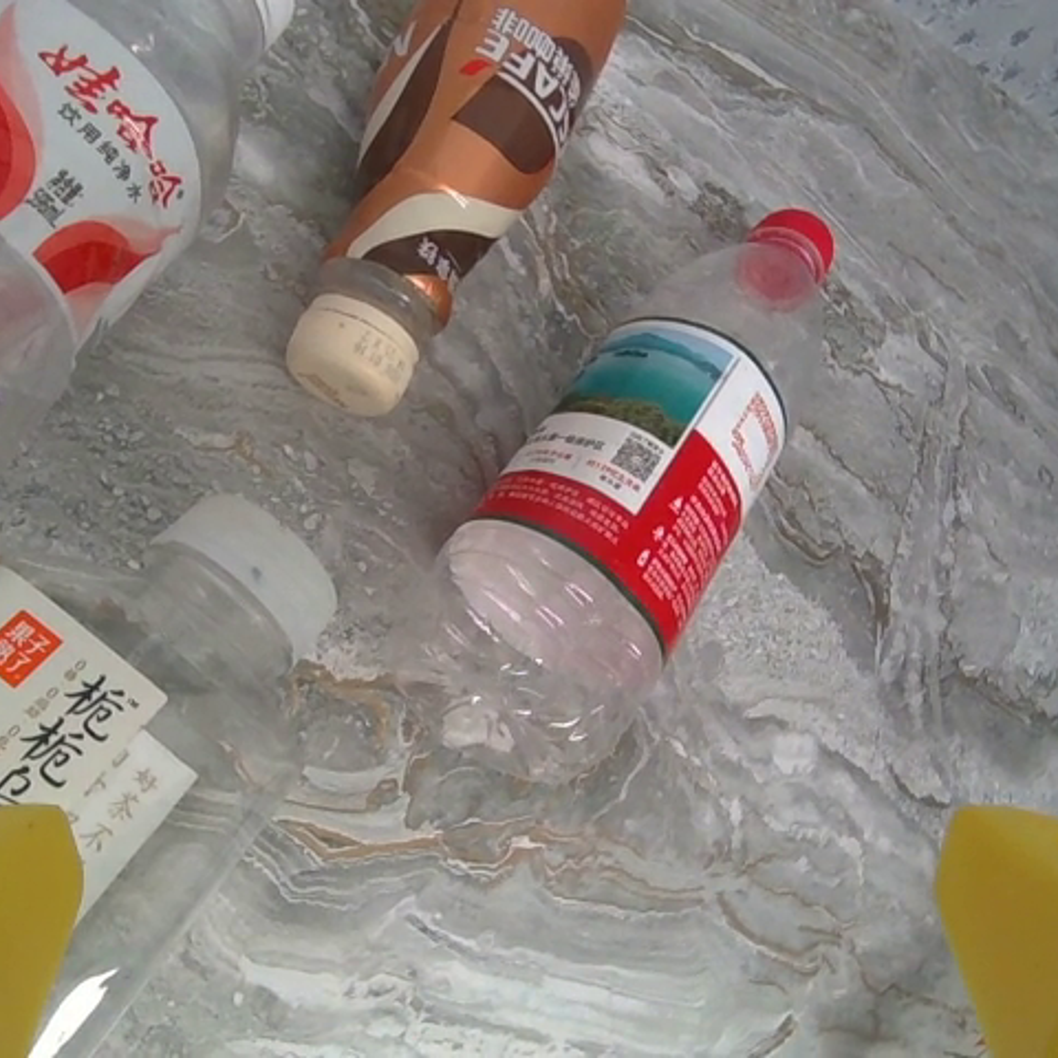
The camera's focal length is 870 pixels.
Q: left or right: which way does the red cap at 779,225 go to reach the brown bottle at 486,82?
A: left
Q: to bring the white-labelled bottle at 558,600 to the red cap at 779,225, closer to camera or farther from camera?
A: farther
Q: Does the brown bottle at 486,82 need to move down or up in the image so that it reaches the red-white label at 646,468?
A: down
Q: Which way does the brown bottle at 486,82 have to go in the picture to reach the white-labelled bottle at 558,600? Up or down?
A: down
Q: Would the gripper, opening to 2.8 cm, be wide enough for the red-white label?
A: no
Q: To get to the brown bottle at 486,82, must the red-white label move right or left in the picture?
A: left
